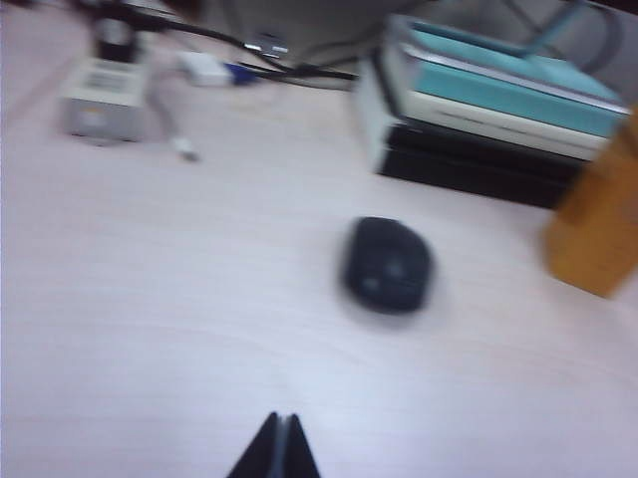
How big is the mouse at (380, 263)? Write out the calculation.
Real size ≈ 5.8 cm
Opposite edges: (345, 258), (431, 272)
Size in pixels = √((431 − 345)² + (272 − 258)²) = 87 px
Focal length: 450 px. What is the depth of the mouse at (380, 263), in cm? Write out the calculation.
Distance from the camera = focal length × real size / size in pixels = 450 × 5.8 / 87 = 30.0 cm
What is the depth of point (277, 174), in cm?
39.8
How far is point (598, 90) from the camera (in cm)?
52.4
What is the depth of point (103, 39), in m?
0.39
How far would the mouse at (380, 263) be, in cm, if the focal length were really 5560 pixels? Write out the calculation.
Distance from the camera = focal length × real size / size in pixels = 5560 × 5.8 / 87 = 370.7 cm
